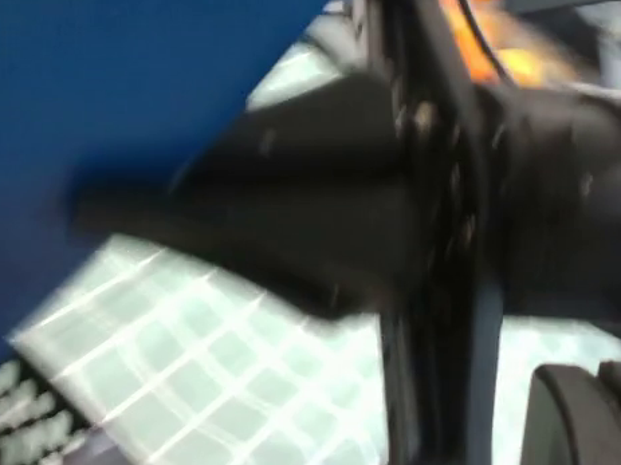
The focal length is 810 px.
**Question:** How far is the spot at pixel (x=117, y=311) from the spot at pixel (x=165, y=458) (inches)?
**Answer:** 4.6 in

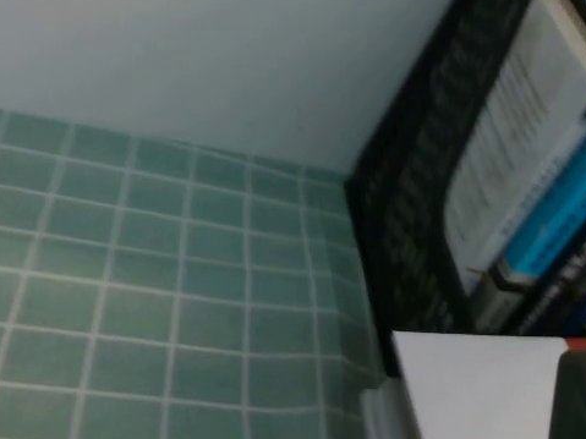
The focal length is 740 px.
**Question:** How far is the spot at pixel (x=63, y=365) from the spot at pixel (x=475, y=159) (inches)?
**Answer:** 10.9 in

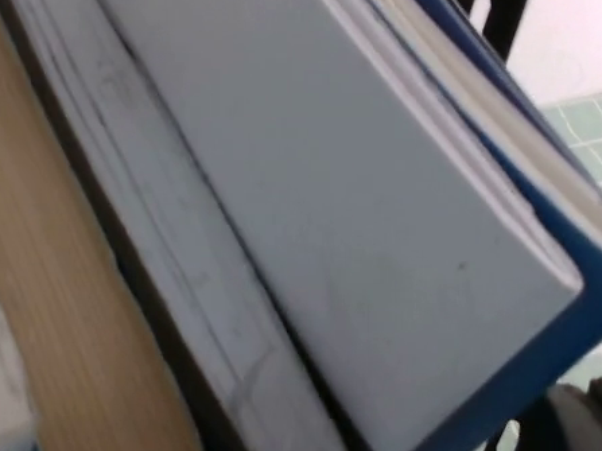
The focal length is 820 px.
**Question:** How far is the spot at pixel (x=369, y=407) from the spot at pixel (x=431, y=206) (inches)?
**Answer:** 1.4 in

